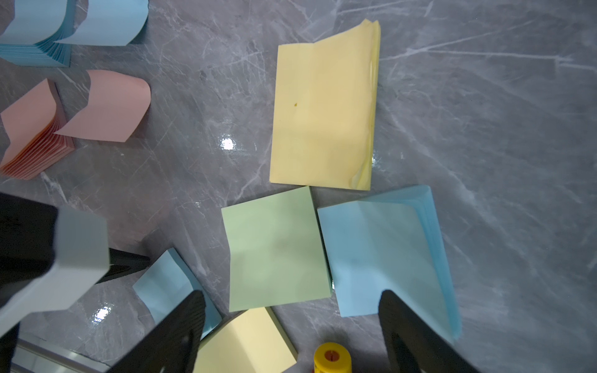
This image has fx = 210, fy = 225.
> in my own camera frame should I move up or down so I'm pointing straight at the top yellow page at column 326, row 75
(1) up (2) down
(1) up
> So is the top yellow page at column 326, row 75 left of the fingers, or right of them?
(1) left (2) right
(2) right
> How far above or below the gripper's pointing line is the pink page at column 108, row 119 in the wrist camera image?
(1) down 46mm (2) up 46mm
(2) up 46mm
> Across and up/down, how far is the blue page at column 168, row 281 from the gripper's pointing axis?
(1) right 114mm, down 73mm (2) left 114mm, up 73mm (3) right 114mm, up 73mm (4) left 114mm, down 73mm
(4) left 114mm, down 73mm
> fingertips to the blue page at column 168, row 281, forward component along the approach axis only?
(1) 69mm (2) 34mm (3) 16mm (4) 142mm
(1) 69mm
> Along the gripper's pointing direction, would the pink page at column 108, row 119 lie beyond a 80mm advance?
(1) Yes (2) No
(1) Yes
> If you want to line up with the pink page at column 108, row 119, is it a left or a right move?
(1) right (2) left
(2) left
